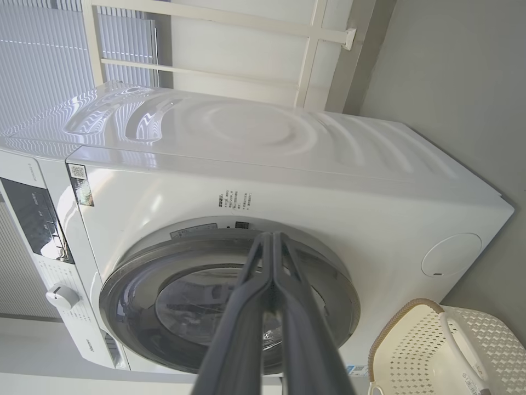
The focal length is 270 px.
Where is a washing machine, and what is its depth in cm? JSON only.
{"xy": [148, 174], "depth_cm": 33.4}
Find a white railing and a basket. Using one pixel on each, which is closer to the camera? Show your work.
White railing: at (311, 30), depth ≈ 88.3 cm
Basket: at (445, 361), depth ≈ 51.7 cm
Depths: 51.7 < 88.3
Closer: basket
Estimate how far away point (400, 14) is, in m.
0.743
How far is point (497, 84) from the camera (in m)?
0.452
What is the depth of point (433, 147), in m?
0.542
